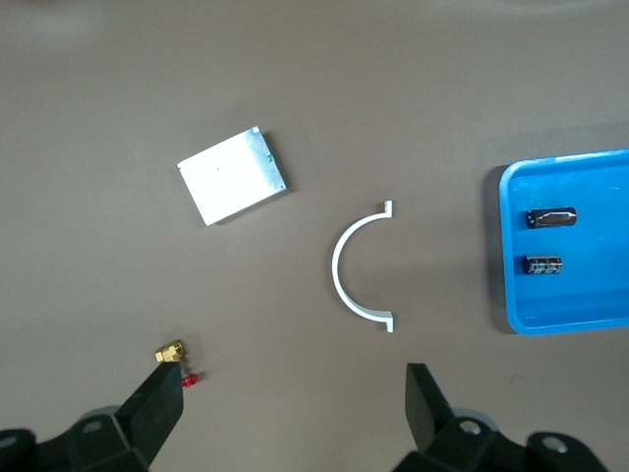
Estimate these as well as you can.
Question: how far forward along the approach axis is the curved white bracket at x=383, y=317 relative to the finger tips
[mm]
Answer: 411

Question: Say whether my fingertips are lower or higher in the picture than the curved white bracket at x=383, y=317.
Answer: lower

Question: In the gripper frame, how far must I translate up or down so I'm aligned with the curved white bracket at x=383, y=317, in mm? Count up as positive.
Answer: -91

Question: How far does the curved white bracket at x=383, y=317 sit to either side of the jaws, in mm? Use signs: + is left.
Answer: -110

